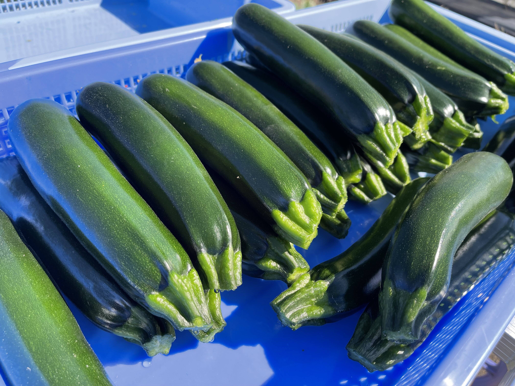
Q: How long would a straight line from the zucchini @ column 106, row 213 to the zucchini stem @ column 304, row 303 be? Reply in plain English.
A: About 151mm apart.
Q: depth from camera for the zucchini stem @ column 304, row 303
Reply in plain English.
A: I'd say 409mm.
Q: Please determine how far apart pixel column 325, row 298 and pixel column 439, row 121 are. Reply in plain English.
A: I get 228mm.
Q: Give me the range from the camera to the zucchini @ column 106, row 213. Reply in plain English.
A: I'd estimate 372mm.
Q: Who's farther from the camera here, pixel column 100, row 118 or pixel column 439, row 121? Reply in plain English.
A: Pixel column 439, row 121, I'd say.
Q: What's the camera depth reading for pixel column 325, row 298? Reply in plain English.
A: The depth is 416mm.
